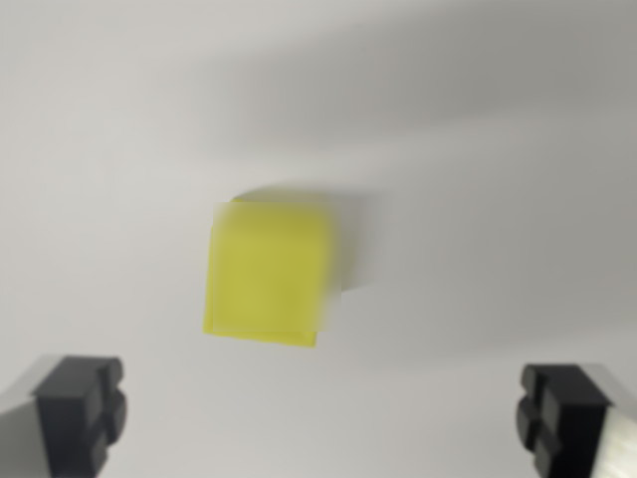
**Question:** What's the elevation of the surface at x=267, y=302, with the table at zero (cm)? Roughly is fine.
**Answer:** about 6 centimetres

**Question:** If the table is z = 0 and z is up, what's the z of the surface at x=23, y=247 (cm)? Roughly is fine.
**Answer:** about 0 centimetres

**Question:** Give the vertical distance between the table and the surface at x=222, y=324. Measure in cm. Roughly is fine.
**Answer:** about 6 centimetres

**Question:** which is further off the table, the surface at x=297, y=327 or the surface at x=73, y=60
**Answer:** the surface at x=297, y=327

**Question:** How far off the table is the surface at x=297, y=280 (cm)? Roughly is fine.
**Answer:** about 6 centimetres

